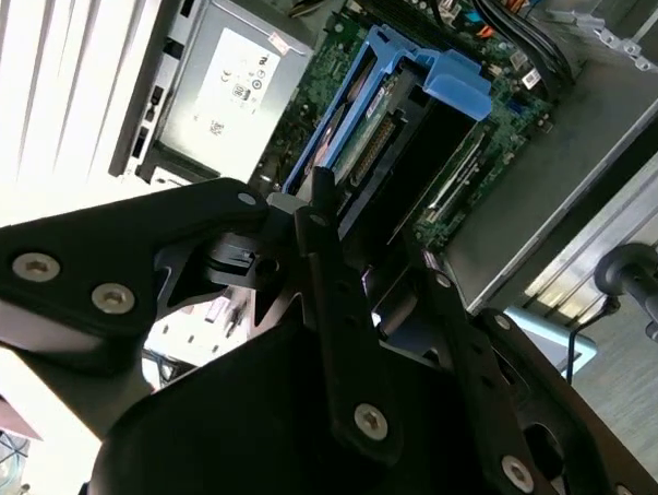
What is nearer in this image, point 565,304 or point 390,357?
point 390,357

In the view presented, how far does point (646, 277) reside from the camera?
54.8 cm

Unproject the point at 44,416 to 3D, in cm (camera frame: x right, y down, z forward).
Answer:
(-4.4, 2.6, 6.6)

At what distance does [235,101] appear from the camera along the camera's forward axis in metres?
0.32

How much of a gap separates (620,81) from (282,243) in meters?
0.41

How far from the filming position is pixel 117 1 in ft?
1.38

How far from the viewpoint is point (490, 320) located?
118 mm

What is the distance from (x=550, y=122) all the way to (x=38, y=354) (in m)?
0.50

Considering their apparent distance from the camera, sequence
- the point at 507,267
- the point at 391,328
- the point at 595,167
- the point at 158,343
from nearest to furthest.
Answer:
the point at 391,328 → the point at 595,167 → the point at 507,267 → the point at 158,343

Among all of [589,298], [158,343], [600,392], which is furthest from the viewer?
[600,392]

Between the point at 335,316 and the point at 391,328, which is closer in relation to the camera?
the point at 335,316

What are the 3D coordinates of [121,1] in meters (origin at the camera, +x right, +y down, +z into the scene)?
(-0.207, -0.245, 0.421)

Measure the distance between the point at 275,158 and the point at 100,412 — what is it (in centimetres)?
44.0

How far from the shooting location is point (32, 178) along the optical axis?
0.52m

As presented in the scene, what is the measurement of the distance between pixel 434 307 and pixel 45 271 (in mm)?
83

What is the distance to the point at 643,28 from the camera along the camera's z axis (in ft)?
0.97

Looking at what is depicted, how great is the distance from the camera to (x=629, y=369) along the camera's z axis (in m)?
1.91

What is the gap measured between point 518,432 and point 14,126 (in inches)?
23.43

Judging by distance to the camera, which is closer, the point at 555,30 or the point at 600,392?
the point at 555,30

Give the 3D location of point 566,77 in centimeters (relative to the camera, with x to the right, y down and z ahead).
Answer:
(21.5, -15.4, 38.7)

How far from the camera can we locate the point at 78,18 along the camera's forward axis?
1.405 ft

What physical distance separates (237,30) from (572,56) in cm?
34.8

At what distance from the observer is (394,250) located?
139mm
